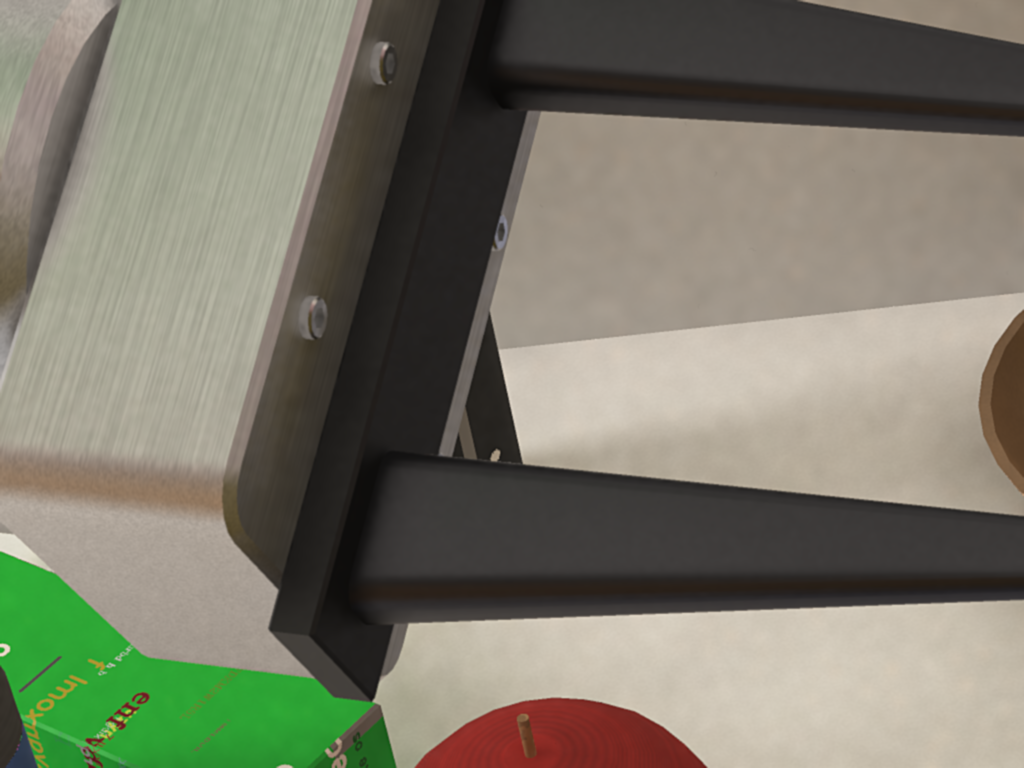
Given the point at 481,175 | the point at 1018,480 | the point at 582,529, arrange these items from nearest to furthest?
the point at 582,529
the point at 481,175
the point at 1018,480

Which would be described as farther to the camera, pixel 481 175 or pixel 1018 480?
pixel 1018 480

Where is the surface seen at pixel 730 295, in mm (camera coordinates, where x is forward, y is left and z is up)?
(1006, -60, 24)

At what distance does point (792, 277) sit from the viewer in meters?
1.001

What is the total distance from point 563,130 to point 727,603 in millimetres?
570

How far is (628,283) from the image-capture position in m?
1.005

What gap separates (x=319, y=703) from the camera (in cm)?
85.2

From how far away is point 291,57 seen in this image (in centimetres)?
43.2

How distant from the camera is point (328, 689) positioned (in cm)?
43.6

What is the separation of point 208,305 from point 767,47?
3.00 inches

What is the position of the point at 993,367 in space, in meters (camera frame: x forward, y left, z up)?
(0.912, -0.120, 0.004)

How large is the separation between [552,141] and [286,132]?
1.820 ft

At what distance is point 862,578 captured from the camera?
1.341 ft

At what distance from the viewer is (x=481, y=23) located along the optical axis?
0.449 meters

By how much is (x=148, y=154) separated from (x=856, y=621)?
49.2cm

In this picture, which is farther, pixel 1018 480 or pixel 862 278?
pixel 862 278

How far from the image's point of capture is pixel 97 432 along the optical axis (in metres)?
0.417

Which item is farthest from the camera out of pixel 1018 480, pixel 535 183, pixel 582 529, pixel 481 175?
pixel 535 183

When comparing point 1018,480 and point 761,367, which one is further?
point 761,367

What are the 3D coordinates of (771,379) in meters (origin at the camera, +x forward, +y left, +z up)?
(0.987, -0.070, 0.001)

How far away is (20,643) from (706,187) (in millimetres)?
229

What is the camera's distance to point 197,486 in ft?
1.348

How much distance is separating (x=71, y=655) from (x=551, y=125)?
20.2cm
